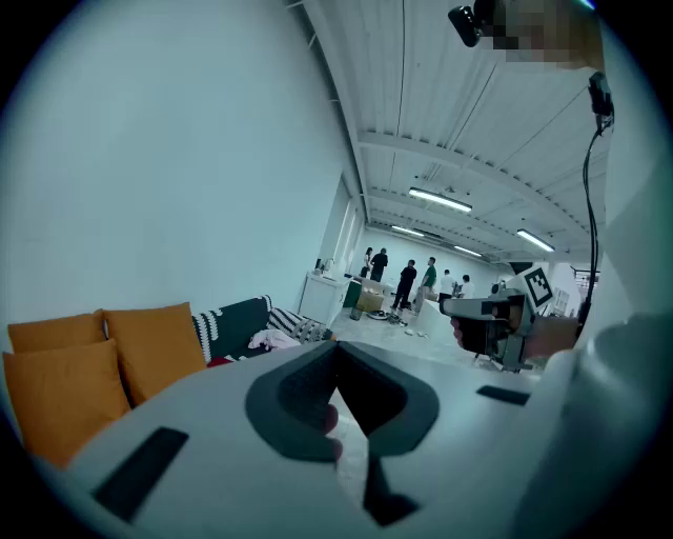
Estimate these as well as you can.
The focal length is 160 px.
Distance (the cloth located at (274, 339), point (437, 158)) (feet) ... 8.3
proximity winner point (318, 287) vs the cloth located at (274, 339) ... cloth located at (274, 339)
depth diff point (381, 184) - point (437, 158) (feet) ... 5.6
camera-to-point (319, 299) distance (feet) ... 6.6
d(point (381, 184), point (318, 287)) (feet) ... 8.9
viewer distance to point (294, 298) (feet) ... 6.1
measured depth of point (430, 353) (feet) ... 7.1
